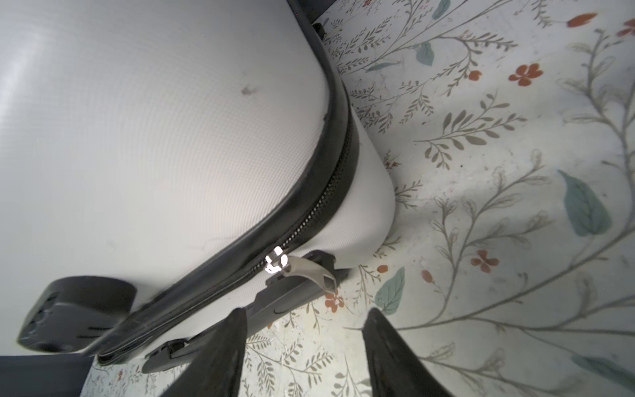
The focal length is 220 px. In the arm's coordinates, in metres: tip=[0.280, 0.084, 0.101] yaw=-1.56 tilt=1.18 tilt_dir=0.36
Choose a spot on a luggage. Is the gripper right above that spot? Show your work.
Luggage: at (195, 179)
Where the gripper would land: (388, 331)
Gap right in the image ≈ 0.001 m
Gap up in the image ≈ 0.036 m
Image right, in the arm's axes = (cos(yaw), sin(yaw)) = (cos(-1.56), sin(-1.56)) = (0.011, -1.000)
Image up, in the arm's axes = (-sin(yaw), cos(yaw)) = (1.000, 0.011)
Move = gap right * image right + gap up * image up = 0.001 * (0.011, -1.000) + 0.036 * (1.000, 0.011) = (0.036, -0.001) m
Target = tip + move = (0.280, 0.084) + (0.036, -0.001) = (0.316, 0.083) m
Distance to move = sqrt(0.036^2 + (-0.001)^2) = 0.036 m
Lined up (within 0.02 m)? 0.036 >= 0.02, so no
